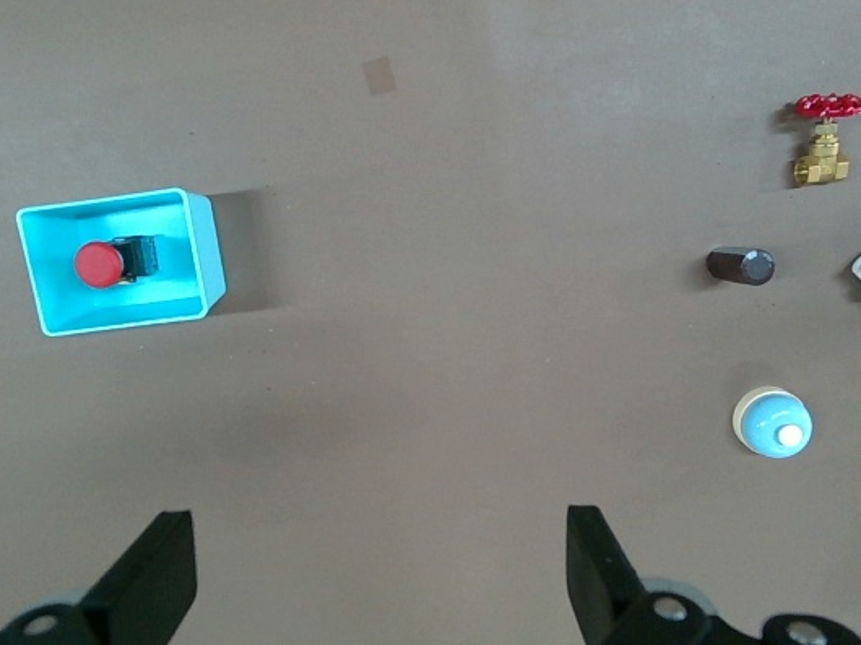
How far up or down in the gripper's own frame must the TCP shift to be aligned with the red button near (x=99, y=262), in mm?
50 up
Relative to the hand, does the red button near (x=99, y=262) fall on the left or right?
left
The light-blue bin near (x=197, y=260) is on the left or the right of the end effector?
left
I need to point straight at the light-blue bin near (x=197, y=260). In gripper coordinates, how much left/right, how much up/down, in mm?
178 to the left and 51 up
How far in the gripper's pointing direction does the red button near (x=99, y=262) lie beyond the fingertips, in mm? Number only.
350
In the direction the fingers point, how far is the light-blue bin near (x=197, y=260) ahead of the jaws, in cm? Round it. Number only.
36
